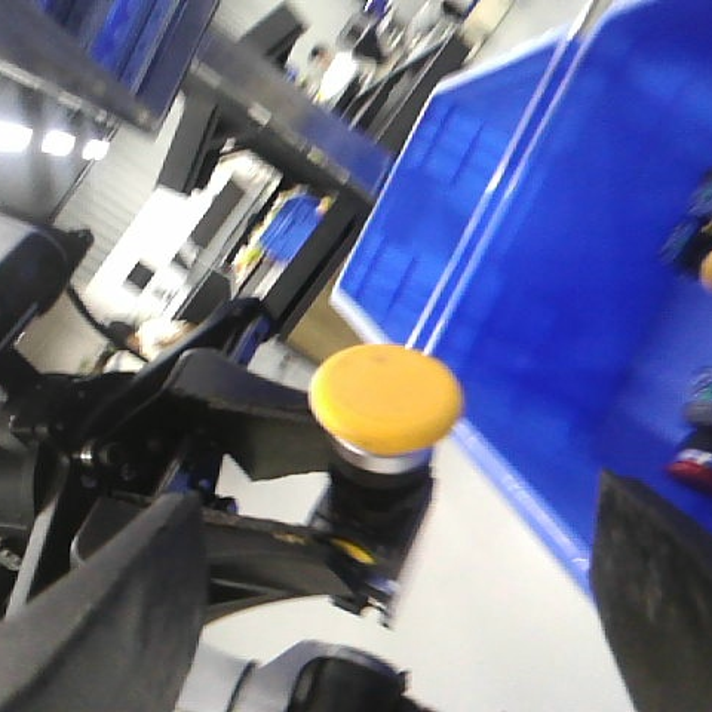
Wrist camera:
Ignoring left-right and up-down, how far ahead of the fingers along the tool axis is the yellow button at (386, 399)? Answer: The forward offset of the yellow button at (386, 399) from the gripper's fingertips along the gripper's pointing direction is 6.5 centimeters.
